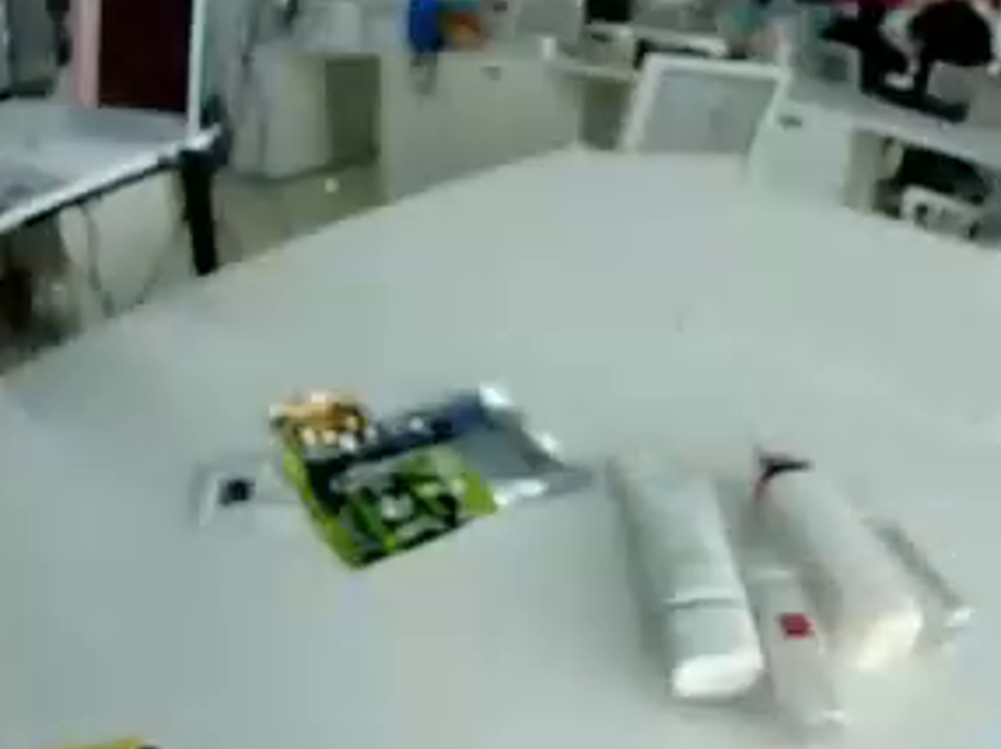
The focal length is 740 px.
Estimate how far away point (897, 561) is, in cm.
35.2
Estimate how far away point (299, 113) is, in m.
3.26
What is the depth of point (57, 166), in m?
0.62
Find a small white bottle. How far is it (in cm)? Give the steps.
Location: (673, 526)
Endpoints: (643, 587), (734, 561)
Apparent size = √((734 − 643)² + (587 − 561)²) = 95 px
Physical size ≈ 4.6 cm
Depth = focal length × physical size ÷ apparent size = 740 × 4.6 ÷ 95 = 35.8 cm
